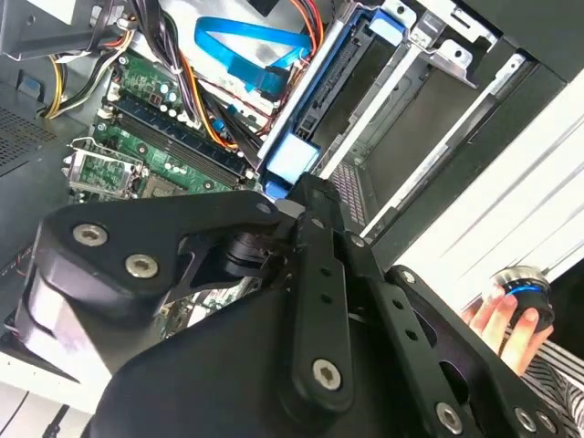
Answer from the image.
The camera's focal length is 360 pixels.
Query: Which of these is closer to the viewer: pixel 66,70 or pixel 127,151?
Result: Pixel 66,70
Query: What is the depth separation between pixel 271,303 and pixel 345,51, the farther of the two, in centimeters? Round it.
Result: 10cm
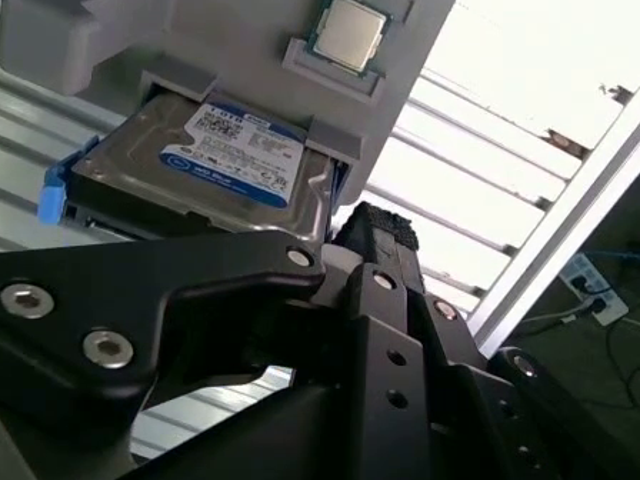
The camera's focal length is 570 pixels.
Query: Which of these is closer to the viewer: pixel 369,337 or pixel 440,306?
Result: Pixel 369,337
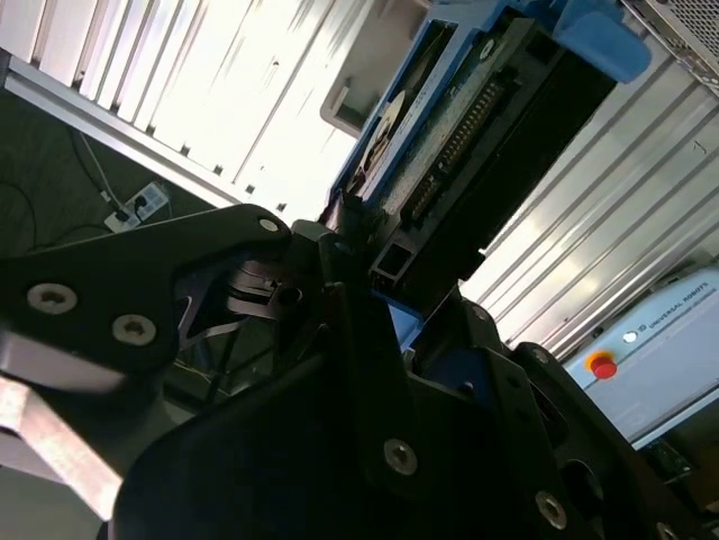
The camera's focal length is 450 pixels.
Query: Which of these is closer to the viewer: pixel 619,321 or pixel 82,282?
Result: Pixel 82,282
